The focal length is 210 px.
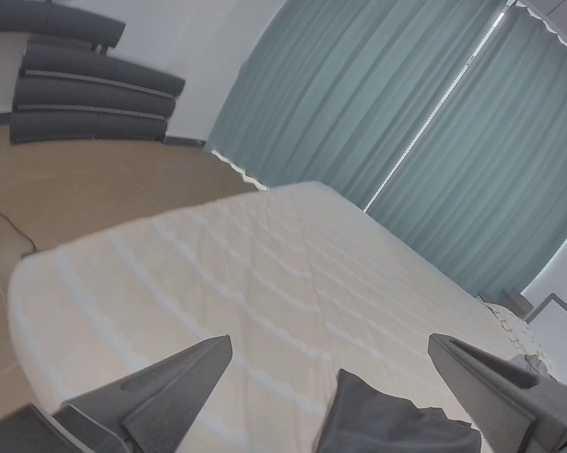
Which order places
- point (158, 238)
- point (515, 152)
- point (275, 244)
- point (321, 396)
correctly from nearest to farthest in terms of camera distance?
point (321, 396)
point (158, 238)
point (275, 244)
point (515, 152)

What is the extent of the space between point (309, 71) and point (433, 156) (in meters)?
1.21

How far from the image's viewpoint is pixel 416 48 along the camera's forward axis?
115.5cm

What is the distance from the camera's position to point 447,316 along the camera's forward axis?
0.60 m

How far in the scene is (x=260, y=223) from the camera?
50.4cm

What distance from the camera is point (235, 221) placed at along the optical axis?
1.479 feet

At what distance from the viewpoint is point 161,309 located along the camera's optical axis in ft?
0.75

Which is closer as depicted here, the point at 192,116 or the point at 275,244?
the point at 275,244

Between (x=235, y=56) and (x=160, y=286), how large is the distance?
6.848ft

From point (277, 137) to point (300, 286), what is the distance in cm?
166.3

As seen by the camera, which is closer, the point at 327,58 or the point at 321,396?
the point at 321,396

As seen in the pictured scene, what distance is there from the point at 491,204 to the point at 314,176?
1.47 m

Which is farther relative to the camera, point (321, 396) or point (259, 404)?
point (321, 396)

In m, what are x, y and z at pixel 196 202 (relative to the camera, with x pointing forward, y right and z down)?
(1.304, -0.531, -0.149)

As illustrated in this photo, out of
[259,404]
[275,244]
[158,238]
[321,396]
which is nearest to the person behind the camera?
[259,404]

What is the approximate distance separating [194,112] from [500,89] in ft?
8.28

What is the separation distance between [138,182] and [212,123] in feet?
3.77

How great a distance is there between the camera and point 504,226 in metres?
1.16

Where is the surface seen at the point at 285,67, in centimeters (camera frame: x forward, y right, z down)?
(161.1, -3.5, -135.2)

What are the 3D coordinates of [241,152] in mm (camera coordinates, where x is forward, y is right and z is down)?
(1985, -403, -692)

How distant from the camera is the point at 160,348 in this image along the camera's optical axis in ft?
0.63

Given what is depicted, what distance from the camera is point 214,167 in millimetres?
1859

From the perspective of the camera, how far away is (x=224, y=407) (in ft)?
0.56
